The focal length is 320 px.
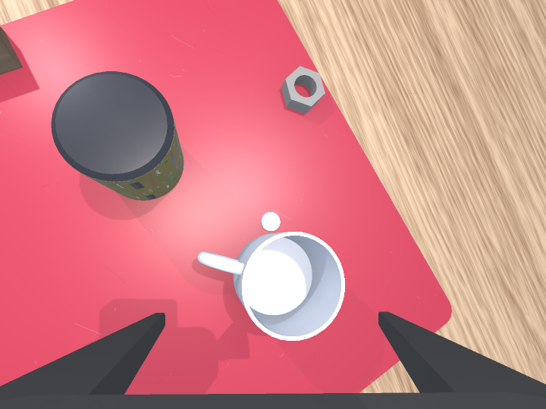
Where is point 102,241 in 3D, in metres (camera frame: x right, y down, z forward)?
(-0.157, 0.034, 0.297)

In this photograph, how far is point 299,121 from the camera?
0.35 m

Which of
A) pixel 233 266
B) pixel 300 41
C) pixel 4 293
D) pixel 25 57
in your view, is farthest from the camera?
pixel 300 41

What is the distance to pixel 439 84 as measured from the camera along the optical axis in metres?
0.40

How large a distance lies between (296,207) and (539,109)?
1.180 ft

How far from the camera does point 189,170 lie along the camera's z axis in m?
0.32

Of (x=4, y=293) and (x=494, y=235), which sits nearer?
(x=4, y=293)

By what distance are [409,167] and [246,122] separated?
0.638 ft

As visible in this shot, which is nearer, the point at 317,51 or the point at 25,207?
the point at 25,207

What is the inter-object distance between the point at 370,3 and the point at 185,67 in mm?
237

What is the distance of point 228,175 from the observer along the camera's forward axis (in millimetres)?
328

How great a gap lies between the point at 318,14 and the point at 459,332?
39.7cm

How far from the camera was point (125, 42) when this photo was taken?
1.053 feet

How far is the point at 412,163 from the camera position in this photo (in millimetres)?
375

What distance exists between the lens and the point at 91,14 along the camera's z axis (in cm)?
31.7

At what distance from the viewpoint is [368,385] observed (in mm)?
335

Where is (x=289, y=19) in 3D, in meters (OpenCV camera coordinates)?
(0.018, -0.209, 0.362)
